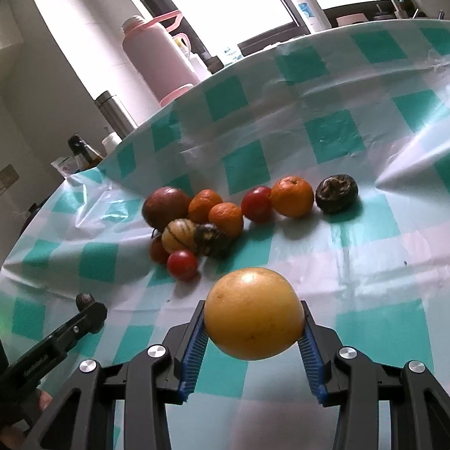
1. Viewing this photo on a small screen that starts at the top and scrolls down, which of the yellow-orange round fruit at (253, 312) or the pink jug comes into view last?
the yellow-orange round fruit
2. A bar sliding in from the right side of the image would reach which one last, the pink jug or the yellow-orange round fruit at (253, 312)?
the pink jug
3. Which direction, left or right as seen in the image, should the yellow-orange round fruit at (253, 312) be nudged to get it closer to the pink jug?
left
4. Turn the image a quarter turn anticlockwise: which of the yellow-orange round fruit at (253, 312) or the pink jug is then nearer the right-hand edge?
the yellow-orange round fruit
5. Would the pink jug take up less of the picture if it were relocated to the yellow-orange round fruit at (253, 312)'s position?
no
